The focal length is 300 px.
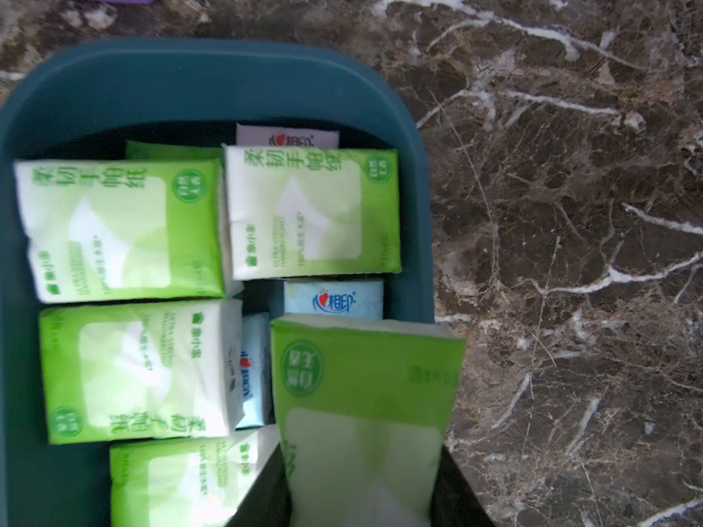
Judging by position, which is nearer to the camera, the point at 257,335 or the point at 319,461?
the point at 319,461

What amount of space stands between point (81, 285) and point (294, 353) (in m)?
0.10

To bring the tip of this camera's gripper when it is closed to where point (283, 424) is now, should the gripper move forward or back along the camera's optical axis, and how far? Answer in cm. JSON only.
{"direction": "back", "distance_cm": 2.5}

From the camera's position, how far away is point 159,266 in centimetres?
11.3

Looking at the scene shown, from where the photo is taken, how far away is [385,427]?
0.07 m

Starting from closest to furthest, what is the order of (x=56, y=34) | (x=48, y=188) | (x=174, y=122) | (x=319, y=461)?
(x=319, y=461), (x=48, y=188), (x=174, y=122), (x=56, y=34)

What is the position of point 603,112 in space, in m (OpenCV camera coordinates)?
(0.177, -0.099, 0.207)

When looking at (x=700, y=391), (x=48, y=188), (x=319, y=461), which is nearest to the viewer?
(x=319, y=461)

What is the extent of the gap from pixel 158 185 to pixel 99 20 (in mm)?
140

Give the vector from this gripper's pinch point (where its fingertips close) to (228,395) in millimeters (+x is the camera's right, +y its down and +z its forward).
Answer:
(-51, -4, 24)

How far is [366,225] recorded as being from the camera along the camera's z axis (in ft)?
0.41

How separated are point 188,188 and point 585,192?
0.795 ft

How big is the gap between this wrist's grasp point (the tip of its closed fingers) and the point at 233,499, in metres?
0.10

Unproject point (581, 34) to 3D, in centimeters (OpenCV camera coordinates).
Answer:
(16.0, -14.9, 20.7)

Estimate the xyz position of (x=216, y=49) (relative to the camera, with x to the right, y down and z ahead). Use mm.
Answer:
(-50, -74, 113)

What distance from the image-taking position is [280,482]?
0.224ft

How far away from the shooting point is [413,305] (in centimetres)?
13.0

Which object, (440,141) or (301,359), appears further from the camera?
(440,141)

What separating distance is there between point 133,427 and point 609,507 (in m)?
0.29

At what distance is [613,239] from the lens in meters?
0.20

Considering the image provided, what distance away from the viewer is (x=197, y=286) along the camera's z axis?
0.12 meters

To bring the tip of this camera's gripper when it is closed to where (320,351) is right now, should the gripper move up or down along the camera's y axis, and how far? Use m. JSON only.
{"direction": "up", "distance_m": 0.034}

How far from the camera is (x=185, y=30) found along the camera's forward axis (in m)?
0.18

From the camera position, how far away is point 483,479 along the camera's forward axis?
0.624 feet

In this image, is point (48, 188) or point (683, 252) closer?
point (48, 188)

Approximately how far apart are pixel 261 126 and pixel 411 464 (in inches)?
5.80

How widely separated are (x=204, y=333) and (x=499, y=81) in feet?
0.74
